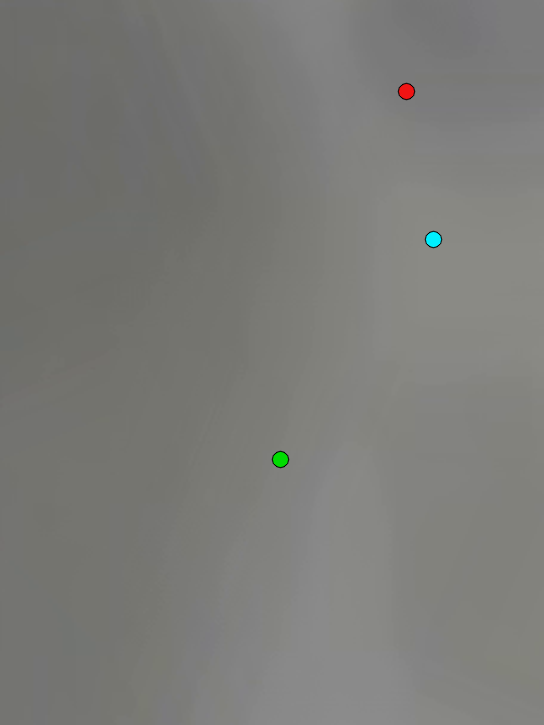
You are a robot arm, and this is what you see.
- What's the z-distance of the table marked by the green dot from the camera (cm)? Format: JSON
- {"answer_cm": 40.0}
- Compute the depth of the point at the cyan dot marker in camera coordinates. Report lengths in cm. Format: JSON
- {"answer_cm": 47.0}
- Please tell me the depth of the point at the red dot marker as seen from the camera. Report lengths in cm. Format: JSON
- {"answer_cm": 52.3}
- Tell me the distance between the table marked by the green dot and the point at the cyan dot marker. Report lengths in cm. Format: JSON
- {"answer_cm": 14.4}
